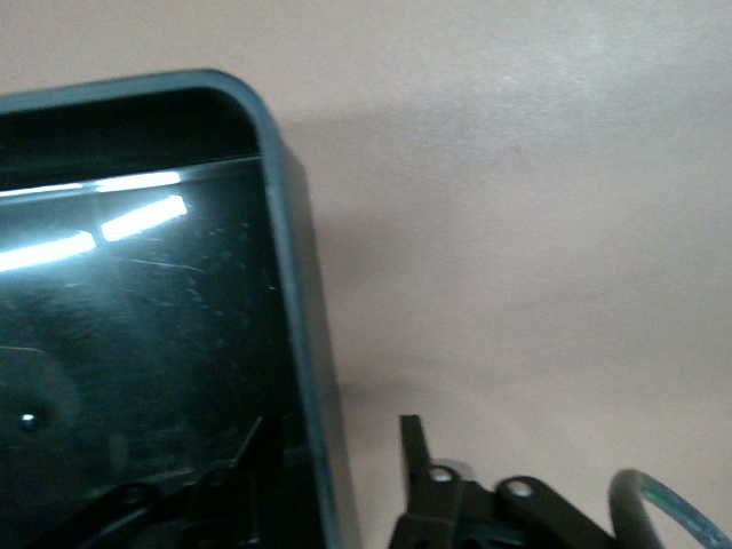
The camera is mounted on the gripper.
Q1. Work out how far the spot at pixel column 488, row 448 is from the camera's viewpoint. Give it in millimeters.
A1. About 211 millimeters.

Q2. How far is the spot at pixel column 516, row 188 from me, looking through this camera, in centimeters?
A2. About 18.4 centimeters.

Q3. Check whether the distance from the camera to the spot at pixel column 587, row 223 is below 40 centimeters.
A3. Yep.

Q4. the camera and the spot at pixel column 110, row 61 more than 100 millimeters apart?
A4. Yep.

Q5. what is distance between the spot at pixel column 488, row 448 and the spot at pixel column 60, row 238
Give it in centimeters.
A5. About 21.0 centimeters.

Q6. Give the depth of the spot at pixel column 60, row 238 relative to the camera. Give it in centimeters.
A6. About 17.8 centimeters.

